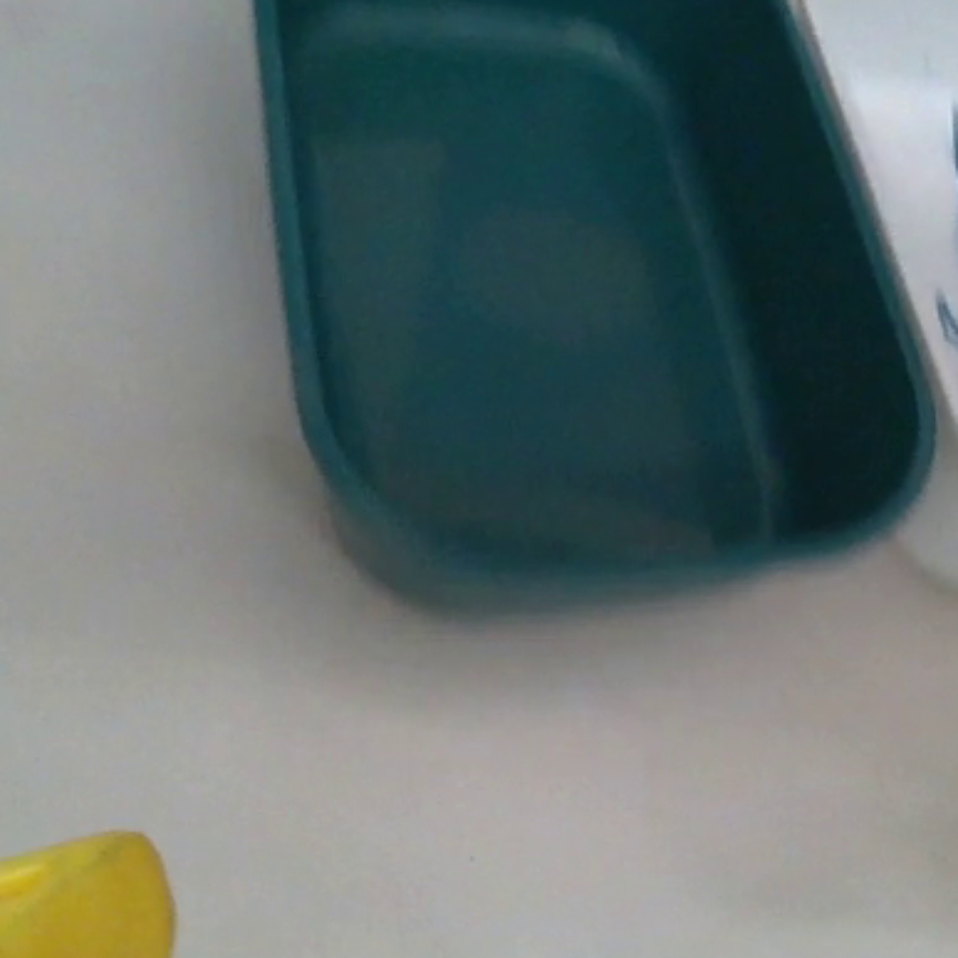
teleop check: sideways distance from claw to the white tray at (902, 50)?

11.6 cm to the right.

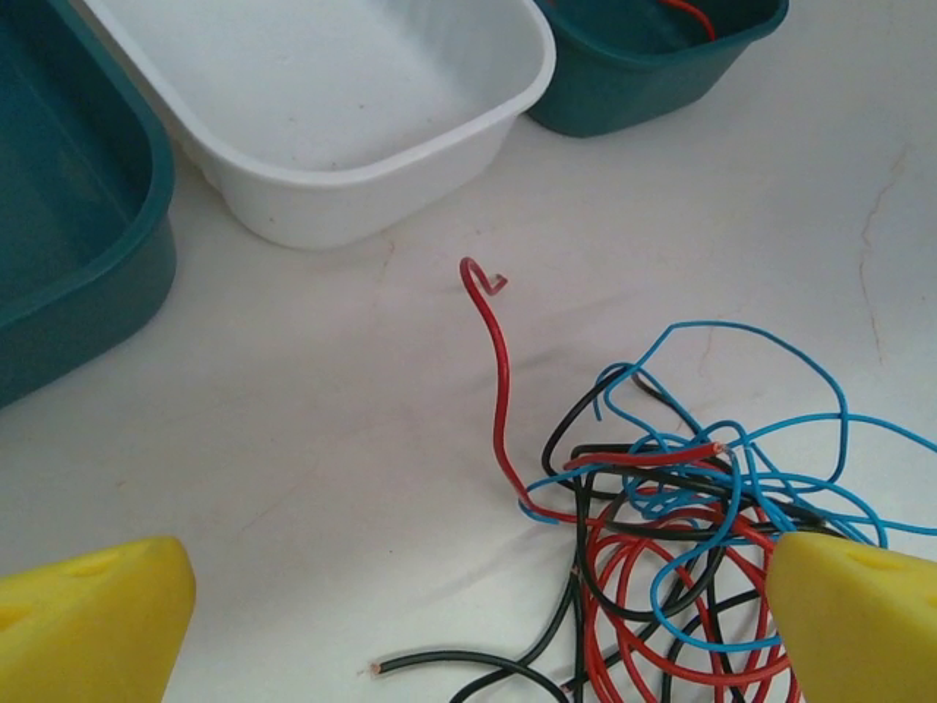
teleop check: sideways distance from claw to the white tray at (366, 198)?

4.2 cm to the left.

